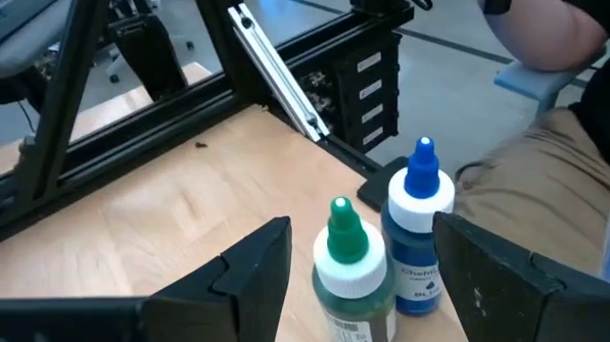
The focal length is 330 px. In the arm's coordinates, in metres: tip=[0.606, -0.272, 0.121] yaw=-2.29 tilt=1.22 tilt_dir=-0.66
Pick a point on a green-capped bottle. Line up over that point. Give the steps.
Green-capped bottle: pixel (347, 269)
Where the gripper would land: (360, 222)
Gap right in the picture: about -0.006 m
Gap up in the picture: about -0.008 m
Picture right, in the arm's axes = (cos(yaw), sin(yaw)) = (cos(-2.29), sin(-2.29)) = (-0.659, -0.752)
Picture up, in the arm's axes = (-sin(yaw), cos(yaw)) = (0.752, -0.659)
Move = gap right * picture right + gap up * picture up = -0.006 * (-0.659, -0.752) + (-0.008) * (0.752, -0.659) = (-0.002, 0.010) m
New position = tip + move = (0.606, -0.272) + (-0.002, 0.010) = (0.604, -0.262) m
Length of the move = sqrt((-0.002)^2 + 0.010^2) = 0.010 m
Lined up already (within 0.02 m)? 0.010 < 0.02, so yes
